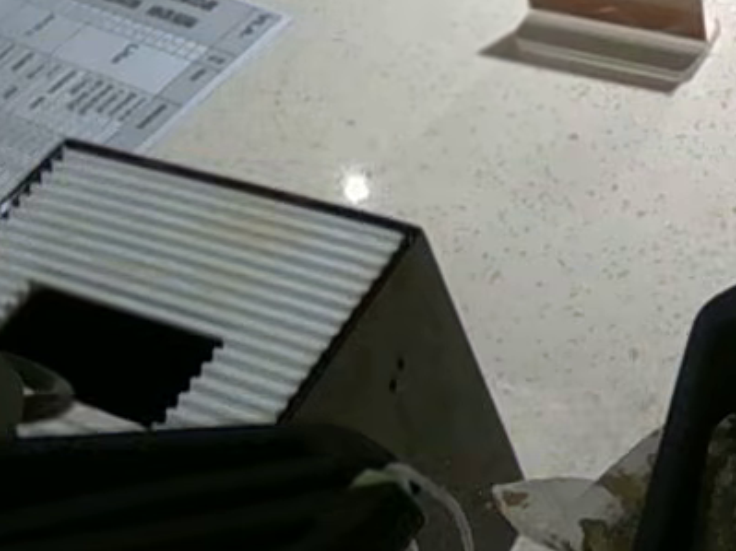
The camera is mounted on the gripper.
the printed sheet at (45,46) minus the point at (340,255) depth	407 millimeters
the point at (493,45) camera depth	636 millimeters
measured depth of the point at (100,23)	755 millimeters
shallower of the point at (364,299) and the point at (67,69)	the point at (364,299)
